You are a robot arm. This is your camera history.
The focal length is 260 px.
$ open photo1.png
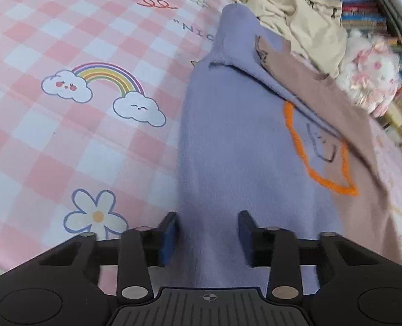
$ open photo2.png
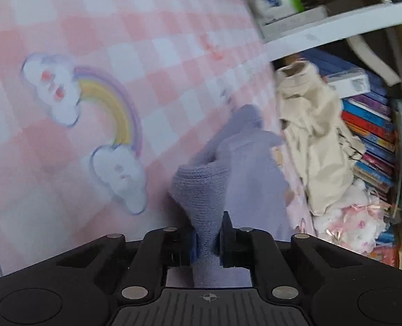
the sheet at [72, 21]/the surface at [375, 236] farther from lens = The surface at [375, 236]
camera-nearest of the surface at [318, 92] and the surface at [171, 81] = The surface at [171, 81]
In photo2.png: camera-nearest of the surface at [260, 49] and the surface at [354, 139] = The surface at [260, 49]
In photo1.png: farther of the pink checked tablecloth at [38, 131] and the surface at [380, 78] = The surface at [380, 78]
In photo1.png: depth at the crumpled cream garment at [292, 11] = 17.3 inches
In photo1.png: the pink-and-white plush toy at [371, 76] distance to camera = 18.7 inches
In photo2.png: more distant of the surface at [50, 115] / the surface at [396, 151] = The surface at [396, 151]
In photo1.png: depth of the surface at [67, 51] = 7.3 inches
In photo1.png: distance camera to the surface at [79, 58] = 7.5 inches
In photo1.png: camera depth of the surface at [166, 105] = 8.6 inches
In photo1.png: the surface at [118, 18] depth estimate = 9.5 inches
